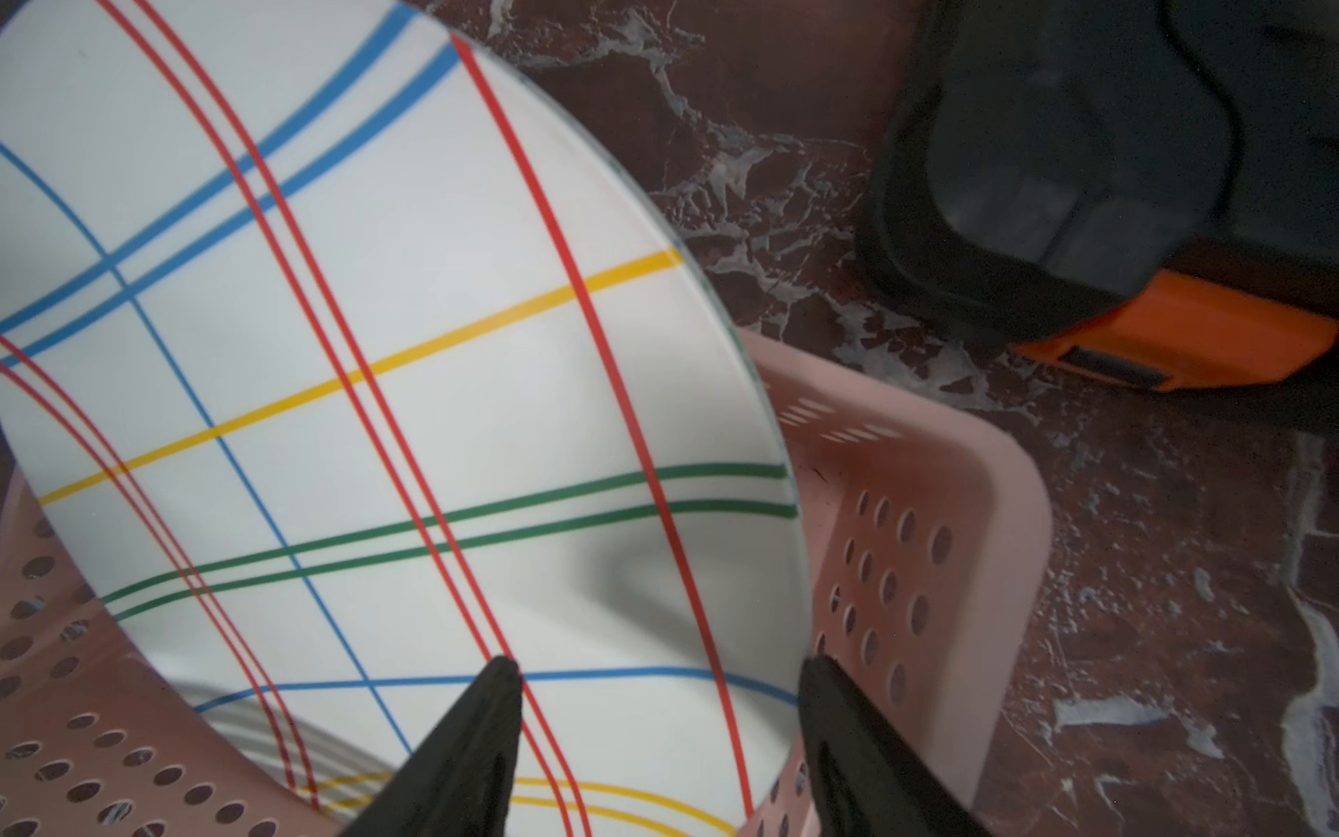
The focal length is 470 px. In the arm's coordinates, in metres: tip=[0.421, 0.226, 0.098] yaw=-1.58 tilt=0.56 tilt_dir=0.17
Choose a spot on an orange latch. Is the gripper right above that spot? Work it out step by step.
Orange latch: at (1188, 334)
Spot straight below the gripper: (668, 648)
Gap right in the image ≈ 0.115 m
Gap up in the image ≈ 0.068 m
Image right, in the arm's axes = (cos(yaw), sin(yaw)) = (cos(-1.58), sin(-1.58)) = (-0.009, -1.000)
Image up, in the arm's axes = (-sin(yaw), cos(yaw)) = (1.000, -0.009)
Move = gap right × image right + gap up × image up = 0.115 × (-0.009, -1.000) + 0.068 × (1.000, -0.009) = (0.067, -0.116) m
New position = tip + move = (0.421, 0.226) + (0.067, -0.116) = (0.488, 0.110) m
Length of the move = √(0.067² + (-0.116)²) = 0.134 m
Lined up (within 0.02 m)? 0.134 ≥ 0.02, so no
